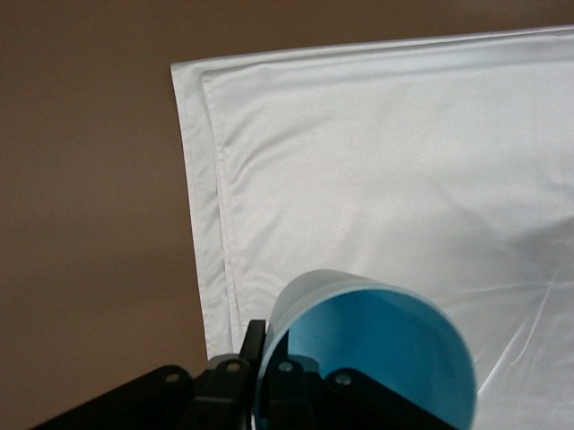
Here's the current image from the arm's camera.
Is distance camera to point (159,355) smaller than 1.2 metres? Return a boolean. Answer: True
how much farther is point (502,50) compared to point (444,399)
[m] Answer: 0.299
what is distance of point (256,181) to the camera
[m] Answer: 0.477
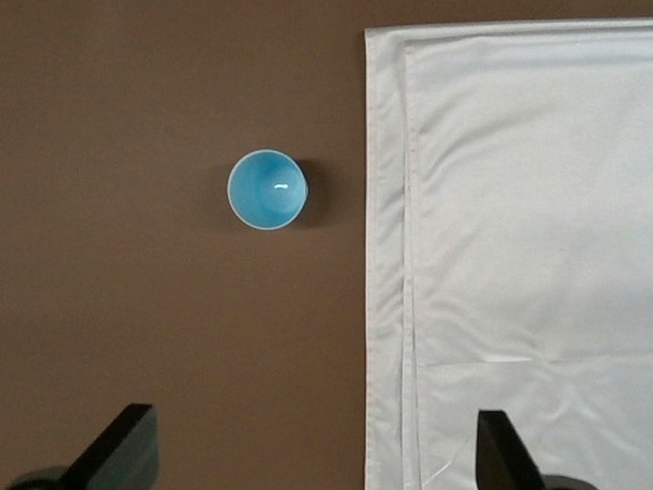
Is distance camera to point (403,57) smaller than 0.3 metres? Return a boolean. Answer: False
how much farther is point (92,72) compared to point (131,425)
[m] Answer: 0.481
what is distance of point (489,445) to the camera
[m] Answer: 0.135
